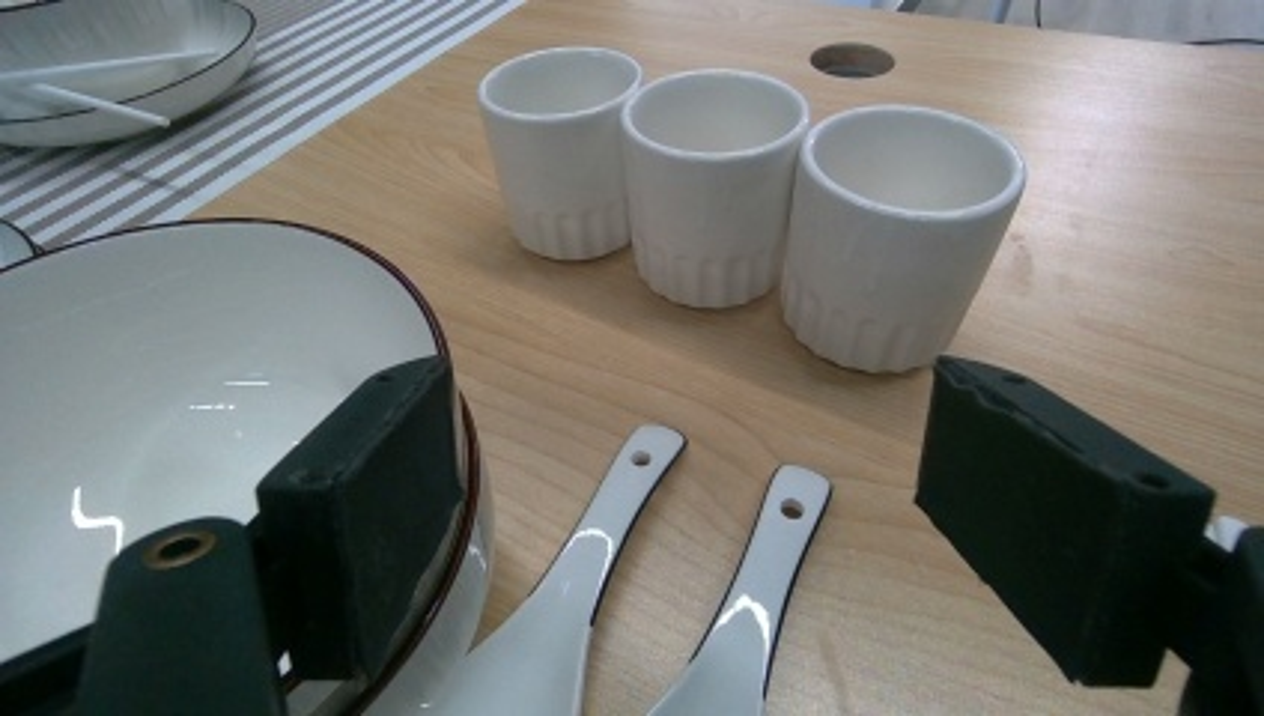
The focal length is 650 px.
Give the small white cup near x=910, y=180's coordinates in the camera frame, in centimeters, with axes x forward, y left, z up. (22.1, -9.6, 6.0)
